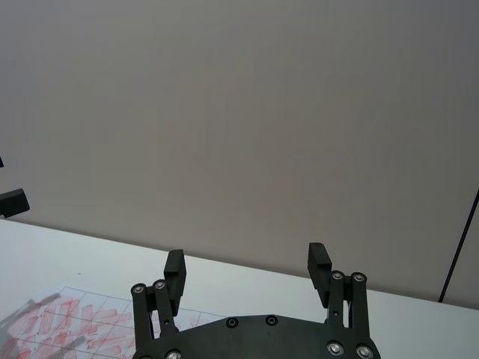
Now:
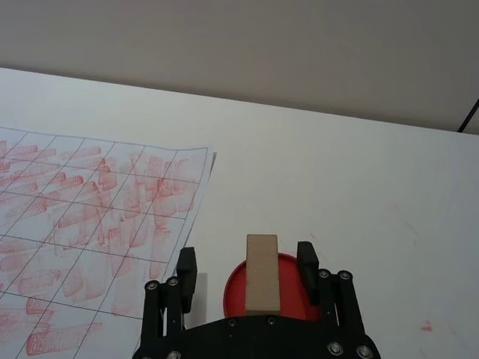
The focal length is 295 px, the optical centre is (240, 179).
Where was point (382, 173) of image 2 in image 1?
[379, 340]
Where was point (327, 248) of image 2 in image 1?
out of view
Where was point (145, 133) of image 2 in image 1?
[197, 301]
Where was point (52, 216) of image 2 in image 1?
out of view
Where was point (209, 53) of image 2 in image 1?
[244, 239]
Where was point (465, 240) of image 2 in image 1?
out of view
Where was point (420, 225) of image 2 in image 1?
out of view
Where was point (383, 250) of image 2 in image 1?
out of view
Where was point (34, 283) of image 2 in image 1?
out of view
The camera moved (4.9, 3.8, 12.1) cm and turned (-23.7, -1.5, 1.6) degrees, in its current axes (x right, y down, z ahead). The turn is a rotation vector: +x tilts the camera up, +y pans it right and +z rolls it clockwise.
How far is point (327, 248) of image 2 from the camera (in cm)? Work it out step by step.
Same point in image 1: out of view, so can't triangulate
Depth by eye ~ 22.0 cm
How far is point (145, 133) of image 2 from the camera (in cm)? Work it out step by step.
Same point in image 1: (197, 301)
Lens distortion: small
With the camera's turn undone = (197, 301) rotated by (23.7, 1.5, -1.6) degrees = (209, 173)
Parallax in x = 209 - 145 = 64 px
Pixels from centre = 209 - 240 = -31 px
Depth = (focal length * move right - pixels from centre * move ahead) / parallax = (295 * 4.9 - (-31) * 12.1) / 64 = (1445.5 - (-375.1)) / 64 = 1820.6 / 64 = 28.4 cm
